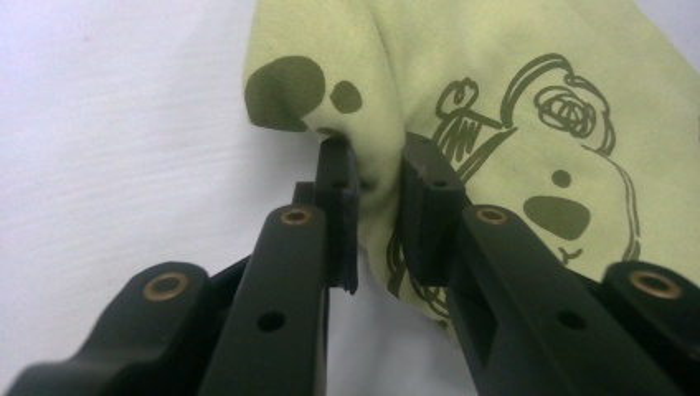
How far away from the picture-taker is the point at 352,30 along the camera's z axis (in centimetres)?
8.2

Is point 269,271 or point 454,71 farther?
point 454,71

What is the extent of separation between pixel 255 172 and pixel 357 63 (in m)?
0.053

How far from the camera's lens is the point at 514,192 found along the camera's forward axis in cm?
8.7

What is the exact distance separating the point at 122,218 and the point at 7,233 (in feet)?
0.099

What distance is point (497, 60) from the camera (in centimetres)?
9.4

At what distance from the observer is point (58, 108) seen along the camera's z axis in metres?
0.112

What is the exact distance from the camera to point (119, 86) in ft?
0.384

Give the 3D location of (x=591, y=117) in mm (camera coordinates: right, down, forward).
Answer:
(67, -22, 99)

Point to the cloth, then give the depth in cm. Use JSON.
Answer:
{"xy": [496, 99], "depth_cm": 9.1}

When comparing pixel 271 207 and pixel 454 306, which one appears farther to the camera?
pixel 271 207

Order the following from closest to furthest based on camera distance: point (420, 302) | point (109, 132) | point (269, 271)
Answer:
point (269, 271) < point (420, 302) < point (109, 132)

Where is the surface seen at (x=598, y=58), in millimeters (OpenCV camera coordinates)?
(74, -41, 105)

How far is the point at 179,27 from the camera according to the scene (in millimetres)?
125

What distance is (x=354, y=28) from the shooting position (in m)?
0.082

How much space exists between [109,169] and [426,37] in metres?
0.101

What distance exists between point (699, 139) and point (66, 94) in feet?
0.657

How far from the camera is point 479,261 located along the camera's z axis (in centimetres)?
6.7
